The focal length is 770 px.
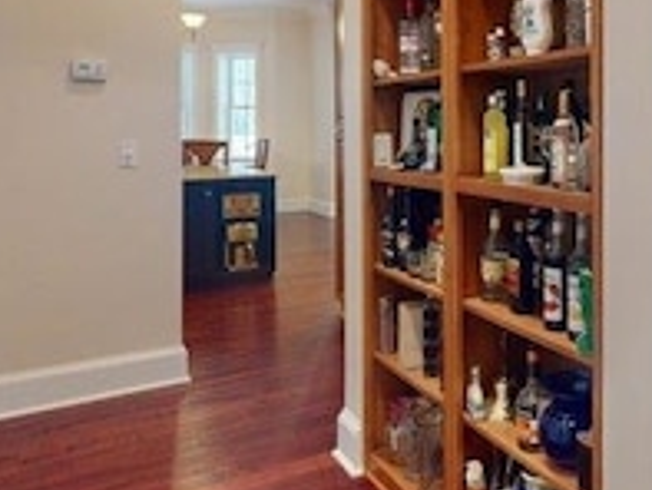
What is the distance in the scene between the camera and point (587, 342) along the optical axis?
1599 millimetres

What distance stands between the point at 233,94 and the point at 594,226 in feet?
30.5

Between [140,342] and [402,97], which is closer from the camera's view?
[402,97]

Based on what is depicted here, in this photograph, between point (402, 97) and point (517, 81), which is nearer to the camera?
point (517, 81)

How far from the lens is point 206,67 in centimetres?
1033

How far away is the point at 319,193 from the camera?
10381 mm

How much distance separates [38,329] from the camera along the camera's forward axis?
371 cm

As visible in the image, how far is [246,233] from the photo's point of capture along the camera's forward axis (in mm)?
6124

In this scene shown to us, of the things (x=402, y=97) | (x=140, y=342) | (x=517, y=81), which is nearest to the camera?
(x=517, y=81)

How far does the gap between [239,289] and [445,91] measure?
4089mm

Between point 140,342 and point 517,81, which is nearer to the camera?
point 517,81

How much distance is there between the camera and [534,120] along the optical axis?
1.89 m

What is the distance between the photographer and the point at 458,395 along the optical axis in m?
2.10

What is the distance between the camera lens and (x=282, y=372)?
13.1ft

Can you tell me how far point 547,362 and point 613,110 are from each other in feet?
3.15

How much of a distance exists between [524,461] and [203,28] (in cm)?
910

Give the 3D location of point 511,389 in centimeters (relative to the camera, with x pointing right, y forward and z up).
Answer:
(53, 213, -39)

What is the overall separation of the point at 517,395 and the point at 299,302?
3387mm

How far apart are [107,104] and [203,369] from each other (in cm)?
132

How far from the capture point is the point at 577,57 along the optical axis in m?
1.55

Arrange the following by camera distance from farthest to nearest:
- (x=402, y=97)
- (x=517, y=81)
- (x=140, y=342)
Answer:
(x=140, y=342) > (x=402, y=97) > (x=517, y=81)

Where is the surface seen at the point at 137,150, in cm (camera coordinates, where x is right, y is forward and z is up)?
(-76, 376, 45)

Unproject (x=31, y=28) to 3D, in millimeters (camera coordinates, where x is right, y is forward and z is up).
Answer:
(-1130, 3544, 925)
